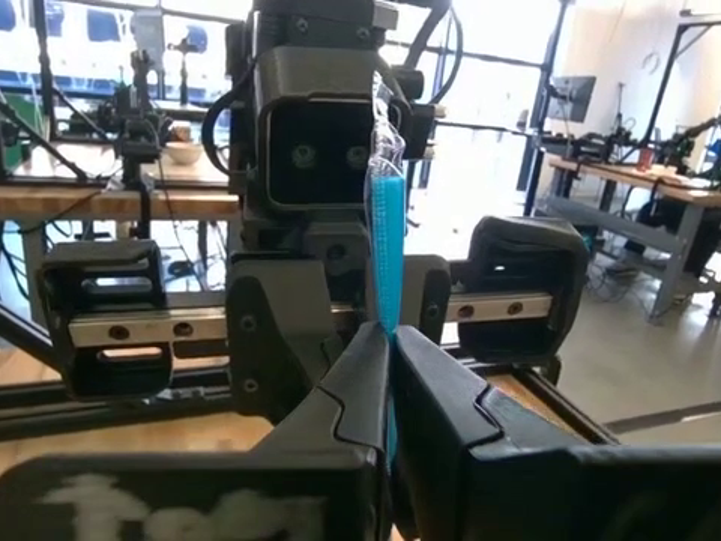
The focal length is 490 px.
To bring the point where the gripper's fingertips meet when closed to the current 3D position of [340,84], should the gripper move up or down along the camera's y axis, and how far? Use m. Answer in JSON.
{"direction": "up", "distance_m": 0.077}

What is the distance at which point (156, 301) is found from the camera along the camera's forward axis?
16.8 centimetres

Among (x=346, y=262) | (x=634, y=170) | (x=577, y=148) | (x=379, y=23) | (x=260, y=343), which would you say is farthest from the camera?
(x=577, y=148)

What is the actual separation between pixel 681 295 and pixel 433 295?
3.616 m

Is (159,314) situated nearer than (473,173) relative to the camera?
Yes

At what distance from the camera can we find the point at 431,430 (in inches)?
3.13

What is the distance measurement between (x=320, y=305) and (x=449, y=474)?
0.083m

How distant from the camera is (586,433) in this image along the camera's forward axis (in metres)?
0.595

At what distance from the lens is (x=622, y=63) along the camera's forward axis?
4080 millimetres

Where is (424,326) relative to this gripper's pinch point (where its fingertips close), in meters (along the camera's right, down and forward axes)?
(0.012, 0.001, 0.054)

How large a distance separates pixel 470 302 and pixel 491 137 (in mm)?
4978

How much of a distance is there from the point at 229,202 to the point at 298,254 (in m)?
1.395

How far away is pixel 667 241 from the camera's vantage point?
9.920ft

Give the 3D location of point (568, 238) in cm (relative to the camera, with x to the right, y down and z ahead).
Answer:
(7.4, -1.2, 17.6)

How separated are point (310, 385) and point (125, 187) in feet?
4.918

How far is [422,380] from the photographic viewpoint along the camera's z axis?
8.3 centimetres

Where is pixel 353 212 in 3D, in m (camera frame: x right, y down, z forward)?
(-0.003, -0.022, 0.183)

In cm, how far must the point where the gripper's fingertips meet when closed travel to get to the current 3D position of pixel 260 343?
6.0

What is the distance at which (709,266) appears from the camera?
10.941 feet

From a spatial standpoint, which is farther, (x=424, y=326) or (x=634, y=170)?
(x=634, y=170)

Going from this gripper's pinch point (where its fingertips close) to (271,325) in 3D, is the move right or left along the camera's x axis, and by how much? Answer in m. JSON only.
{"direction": "left", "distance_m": 0.036}

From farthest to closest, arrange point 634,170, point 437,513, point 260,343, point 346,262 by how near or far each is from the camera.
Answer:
1. point 634,170
2. point 346,262
3. point 260,343
4. point 437,513

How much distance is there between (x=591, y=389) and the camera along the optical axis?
231.3 cm

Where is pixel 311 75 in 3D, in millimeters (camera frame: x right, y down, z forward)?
(-16, -63, 158)

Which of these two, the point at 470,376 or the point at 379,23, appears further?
the point at 379,23

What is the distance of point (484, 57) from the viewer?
463.3cm

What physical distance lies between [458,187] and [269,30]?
16.209 ft
